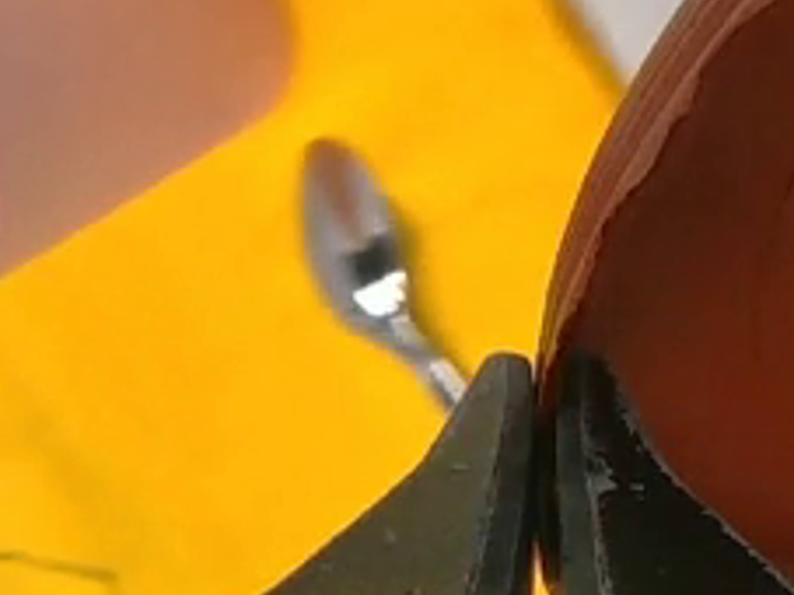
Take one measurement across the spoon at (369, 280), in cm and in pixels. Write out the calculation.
True size ≈ 7.3 cm
Edges: (311, 143), (402, 359)
Size in the image = sqrt((402 - 311)^2 + (359 - 143)^2) = 234 px
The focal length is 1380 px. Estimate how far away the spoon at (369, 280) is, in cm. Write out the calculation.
Depth = focal length * true size / size in the image = 1380 * 7.3 / 234 = 43.1 cm
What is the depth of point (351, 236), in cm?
42.5
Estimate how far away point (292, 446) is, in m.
0.474
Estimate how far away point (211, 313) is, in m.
0.473
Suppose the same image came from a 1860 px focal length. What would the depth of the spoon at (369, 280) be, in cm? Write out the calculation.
Depth = focal length * true size / size in the image = 1860 * 7.3 / 234 = 58.0 cm
